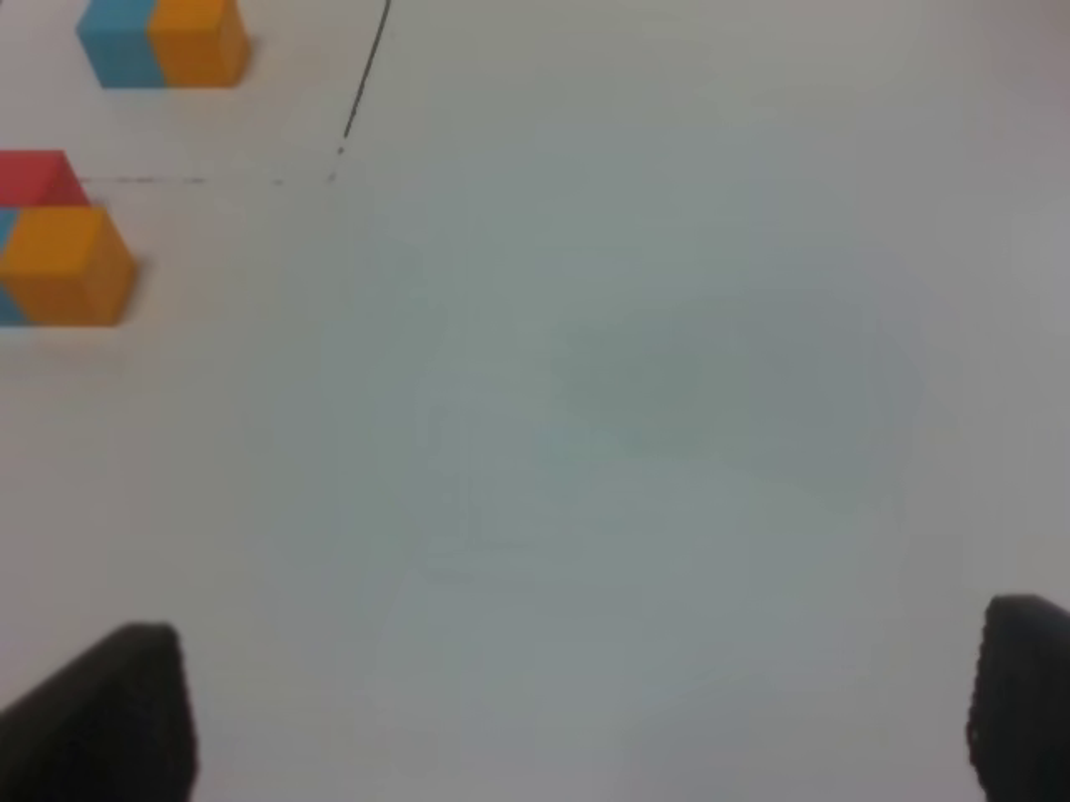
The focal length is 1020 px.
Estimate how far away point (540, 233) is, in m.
0.507
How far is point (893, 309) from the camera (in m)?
0.472
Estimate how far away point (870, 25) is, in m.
0.616
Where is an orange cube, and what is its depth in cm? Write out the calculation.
Location: (67, 261)
Endpoints: (68, 206), (68, 324)
Size in pixels = 324 - 206 = 118 px
Actual size ~ 5.4 cm
Distance from the camera = focal length * actual size / size in pixels = 1020 * 5.4 / 118 = 46.7 cm
